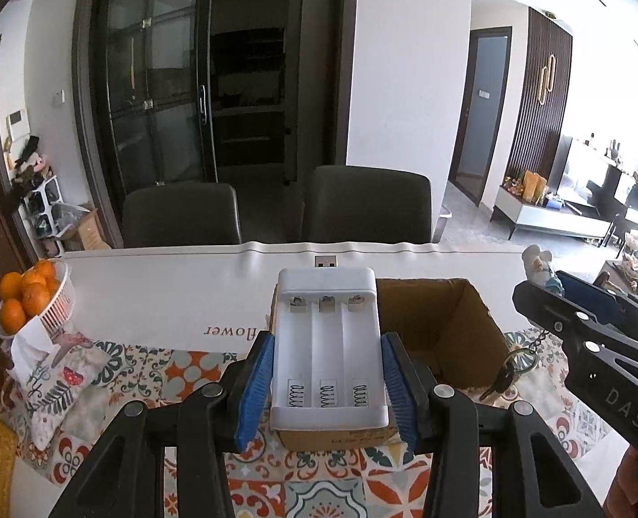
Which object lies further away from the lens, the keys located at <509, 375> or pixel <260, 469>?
pixel <260, 469>
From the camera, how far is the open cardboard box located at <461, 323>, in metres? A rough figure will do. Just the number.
0.32
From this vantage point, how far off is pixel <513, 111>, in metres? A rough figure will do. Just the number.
1.86
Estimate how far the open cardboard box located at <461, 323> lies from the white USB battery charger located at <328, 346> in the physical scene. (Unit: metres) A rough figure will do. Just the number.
0.27
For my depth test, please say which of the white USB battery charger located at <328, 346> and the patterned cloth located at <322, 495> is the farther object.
patterned cloth
